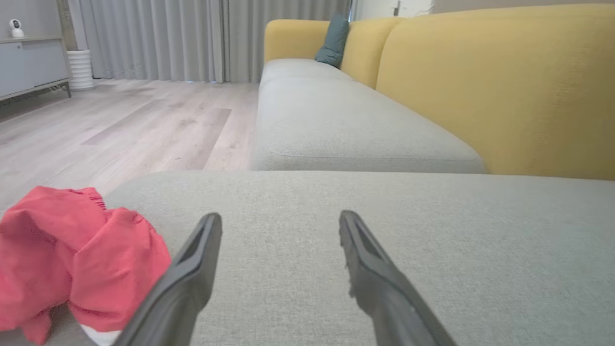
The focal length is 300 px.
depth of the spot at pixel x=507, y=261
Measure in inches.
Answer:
12.3in.
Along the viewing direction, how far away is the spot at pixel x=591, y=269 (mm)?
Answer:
311mm.
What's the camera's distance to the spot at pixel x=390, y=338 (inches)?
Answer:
2.6in.
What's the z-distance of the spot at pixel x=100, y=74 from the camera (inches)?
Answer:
137.0in.
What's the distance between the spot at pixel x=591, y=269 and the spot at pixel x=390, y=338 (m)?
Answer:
0.371m.
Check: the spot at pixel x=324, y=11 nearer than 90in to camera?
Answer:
Nope.
